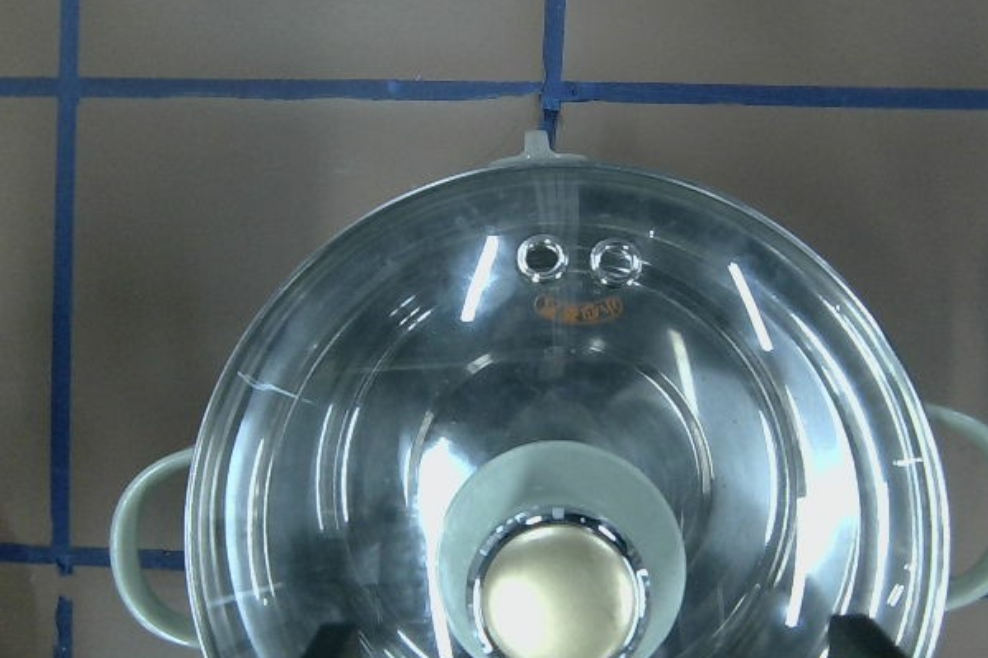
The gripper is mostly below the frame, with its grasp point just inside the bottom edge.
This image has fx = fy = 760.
The horizontal offset in the image from the tool tip to the cream-gold lid knob is 0.5 centimetres to the left.
The gripper's remaining advance to be level with the cream-gold lid knob is 2.3 centimetres.
